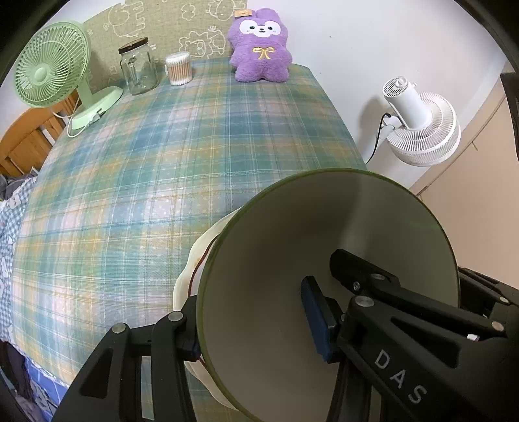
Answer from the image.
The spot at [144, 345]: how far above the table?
Approx. 12.2cm
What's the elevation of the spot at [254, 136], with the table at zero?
Approx. 0.0cm
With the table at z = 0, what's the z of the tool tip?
Approx. 6.7cm
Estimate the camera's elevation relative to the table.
Approx. 20.0cm
